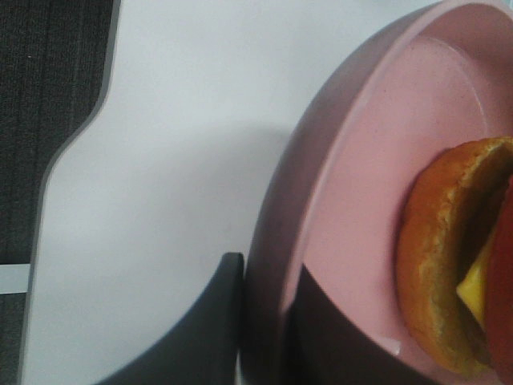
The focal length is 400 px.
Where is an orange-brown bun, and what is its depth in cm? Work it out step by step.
Location: (442, 233)
Endpoints: (434, 359), (463, 144)
Apparent size = sqrt((463 - 434)^2 + (359 - 144)^2) = 217 px
Physical size ≈ 8.0 cm
Depth = focal length * physical size / apparent size = 400 * 8.0 / 217 = 14.7 cm
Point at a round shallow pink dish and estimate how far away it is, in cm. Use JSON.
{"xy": [426, 87], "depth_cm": 15.0}
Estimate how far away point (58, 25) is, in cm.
85.6
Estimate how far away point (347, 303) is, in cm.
13.9
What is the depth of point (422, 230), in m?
0.144
